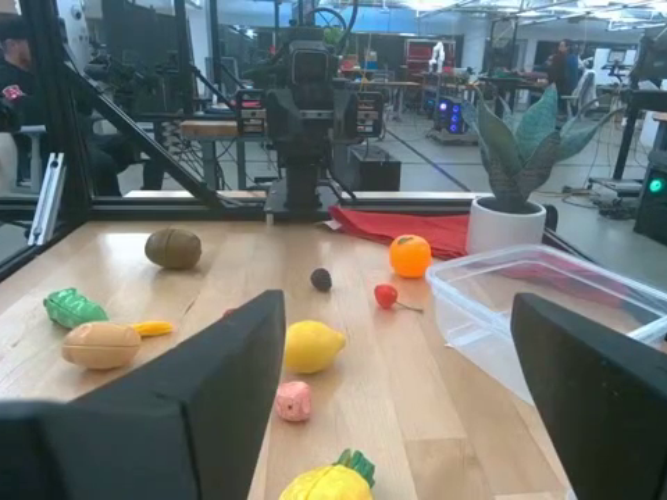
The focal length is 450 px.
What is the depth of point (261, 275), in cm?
55.8
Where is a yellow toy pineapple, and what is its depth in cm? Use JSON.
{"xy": [342, 481], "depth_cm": 23.8}
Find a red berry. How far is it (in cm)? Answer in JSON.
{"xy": [385, 290], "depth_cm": 48.8}
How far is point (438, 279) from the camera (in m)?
0.408
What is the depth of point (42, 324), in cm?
44.1
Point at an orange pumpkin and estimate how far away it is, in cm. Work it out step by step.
Position in the image: (409, 249)
Endpoints: (389, 256), (431, 256)
Apparent size = 431 - 389 = 42 px
Real size ≈ 5.1 cm
Depth = focal length · real size / apparent size = 450 · 5.1 / 42 = 54.6 cm
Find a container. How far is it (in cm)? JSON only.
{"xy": [477, 282], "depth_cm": 45.6}
